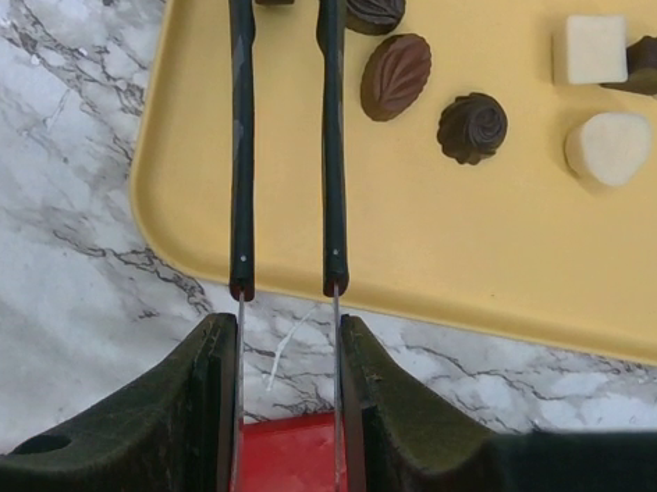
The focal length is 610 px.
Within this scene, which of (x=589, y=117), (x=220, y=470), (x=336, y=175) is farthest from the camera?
(x=589, y=117)

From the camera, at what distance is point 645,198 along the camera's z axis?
0.927ft

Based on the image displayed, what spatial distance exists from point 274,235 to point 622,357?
16.8cm

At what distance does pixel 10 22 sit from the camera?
217 mm

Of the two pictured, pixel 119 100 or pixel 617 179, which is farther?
pixel 617 179

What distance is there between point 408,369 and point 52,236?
15.8cm

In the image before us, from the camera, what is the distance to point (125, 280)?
0.237 m

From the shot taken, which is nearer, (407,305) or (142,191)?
(142,191)

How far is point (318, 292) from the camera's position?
0.249m

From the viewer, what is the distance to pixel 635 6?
0.886ft

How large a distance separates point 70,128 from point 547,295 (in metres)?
0.215

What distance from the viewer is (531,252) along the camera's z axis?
273 mm

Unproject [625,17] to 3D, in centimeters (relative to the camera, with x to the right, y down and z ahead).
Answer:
(13.1, -10.1, 26.9)

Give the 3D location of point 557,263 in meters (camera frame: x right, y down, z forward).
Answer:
(0.103, 0.008, 0.276)

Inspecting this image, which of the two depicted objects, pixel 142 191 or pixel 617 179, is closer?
pixel 142 191

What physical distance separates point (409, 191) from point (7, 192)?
6.26 inches

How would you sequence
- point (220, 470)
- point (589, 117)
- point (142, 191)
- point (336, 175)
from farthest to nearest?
1. point (589, 117)
2. point (142, 191)
3. point (336, 175)
4. point (220, 470)

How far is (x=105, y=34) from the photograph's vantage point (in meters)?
0.225

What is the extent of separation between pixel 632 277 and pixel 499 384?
0.265 feet

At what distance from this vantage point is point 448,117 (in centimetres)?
25.3

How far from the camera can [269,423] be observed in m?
0.256

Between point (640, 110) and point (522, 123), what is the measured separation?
0.194 feet

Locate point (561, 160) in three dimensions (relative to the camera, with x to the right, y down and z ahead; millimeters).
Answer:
(103, -38, 271)
